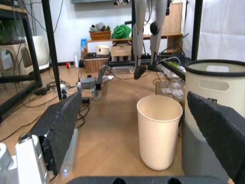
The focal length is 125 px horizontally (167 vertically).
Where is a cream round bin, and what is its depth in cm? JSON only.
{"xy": [158, 131], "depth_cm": 55.5}
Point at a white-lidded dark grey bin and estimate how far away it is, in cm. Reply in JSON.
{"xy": [199, 157], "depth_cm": 49.4}
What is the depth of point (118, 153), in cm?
75.9
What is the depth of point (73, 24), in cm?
246.8
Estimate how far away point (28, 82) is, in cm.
184.6
